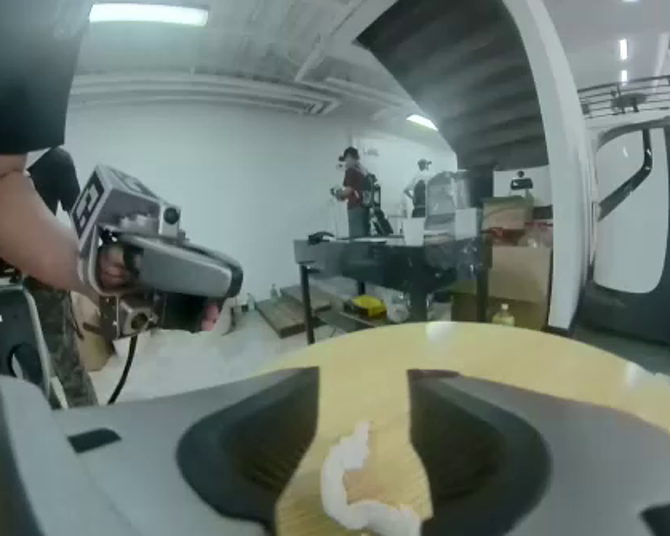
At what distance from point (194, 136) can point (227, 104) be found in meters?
0.544

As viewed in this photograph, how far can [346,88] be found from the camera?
2349 mm

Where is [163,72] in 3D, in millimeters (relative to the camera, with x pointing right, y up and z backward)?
(-1646, 1772, -1639)

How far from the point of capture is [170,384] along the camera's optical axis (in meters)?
1.459

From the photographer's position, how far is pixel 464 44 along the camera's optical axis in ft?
4.367

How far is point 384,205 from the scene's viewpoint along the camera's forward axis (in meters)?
3.577

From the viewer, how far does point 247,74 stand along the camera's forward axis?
2189 mm

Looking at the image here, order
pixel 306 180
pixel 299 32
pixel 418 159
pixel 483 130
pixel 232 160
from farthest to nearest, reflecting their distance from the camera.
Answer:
1. pixel 418 159
2. pixel 306 180
3. pixel 232 160
4. pixel 483 130
5. pixel 299 32

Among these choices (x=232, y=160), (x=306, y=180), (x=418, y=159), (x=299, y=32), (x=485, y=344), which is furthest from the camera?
(x=418, y=159)

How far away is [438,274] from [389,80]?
285.4cm

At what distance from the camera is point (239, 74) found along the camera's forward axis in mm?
2166

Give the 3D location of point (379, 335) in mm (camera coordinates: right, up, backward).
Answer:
(85, -131, -461)

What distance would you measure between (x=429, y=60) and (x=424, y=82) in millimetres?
246

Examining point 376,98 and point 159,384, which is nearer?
point 159,384

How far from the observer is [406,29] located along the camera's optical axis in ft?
4.624

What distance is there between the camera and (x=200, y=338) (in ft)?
7.087

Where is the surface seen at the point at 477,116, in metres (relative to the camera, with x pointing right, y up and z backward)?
(1.402, 1.516, -1.928)

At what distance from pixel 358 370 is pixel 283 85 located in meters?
2.851

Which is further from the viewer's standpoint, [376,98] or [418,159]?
[418,159]

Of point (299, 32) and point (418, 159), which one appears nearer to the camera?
point (299, 32)

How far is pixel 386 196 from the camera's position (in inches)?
140.92

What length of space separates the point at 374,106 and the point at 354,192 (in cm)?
167.9

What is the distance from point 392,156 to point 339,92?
150.0cm
